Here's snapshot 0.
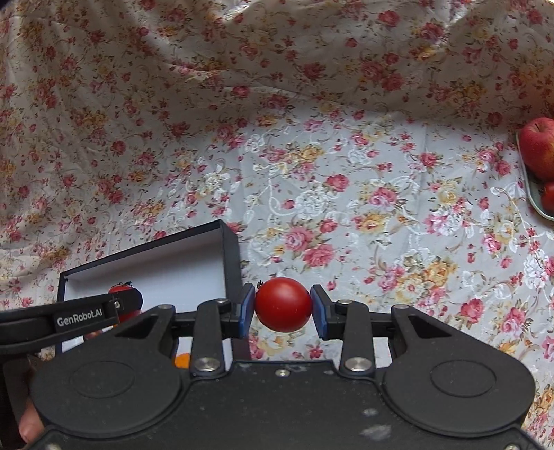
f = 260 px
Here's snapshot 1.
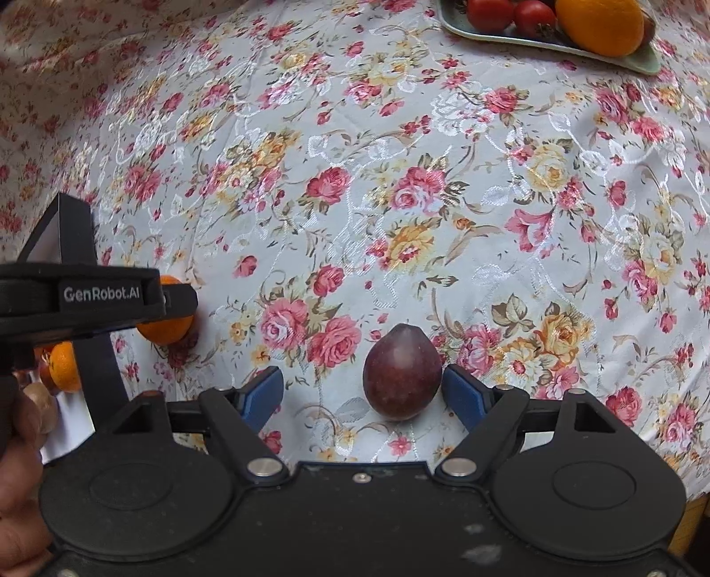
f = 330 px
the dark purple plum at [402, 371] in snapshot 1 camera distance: 0.129 metres
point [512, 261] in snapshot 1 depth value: 0.148 metres
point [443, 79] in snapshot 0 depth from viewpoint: 0.227 metres
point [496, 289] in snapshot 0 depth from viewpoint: 0.170 metres
